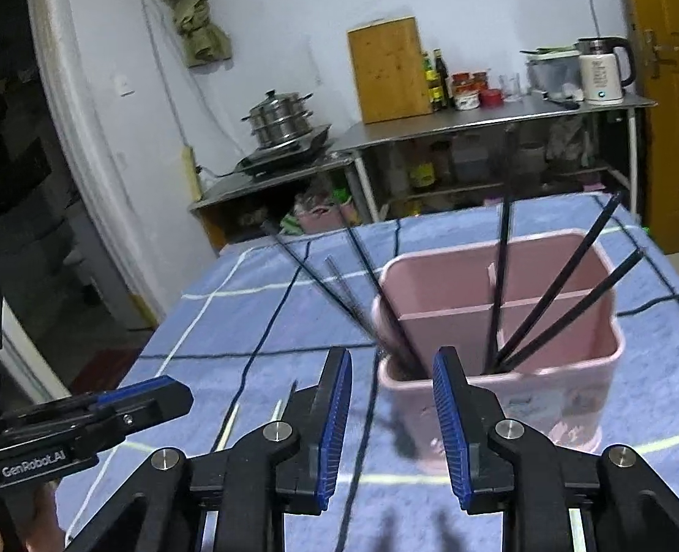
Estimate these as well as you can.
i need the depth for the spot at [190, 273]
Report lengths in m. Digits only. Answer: 1.50
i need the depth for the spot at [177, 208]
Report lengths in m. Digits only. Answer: 1.42
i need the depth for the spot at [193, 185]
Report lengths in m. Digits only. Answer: 1.47
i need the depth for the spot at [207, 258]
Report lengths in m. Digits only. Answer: 1.59
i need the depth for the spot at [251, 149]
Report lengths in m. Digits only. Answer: 1.81
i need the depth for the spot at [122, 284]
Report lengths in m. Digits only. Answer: 1.79
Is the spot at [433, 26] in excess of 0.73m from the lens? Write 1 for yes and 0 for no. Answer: 1
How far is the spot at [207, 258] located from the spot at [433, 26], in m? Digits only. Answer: 1.39
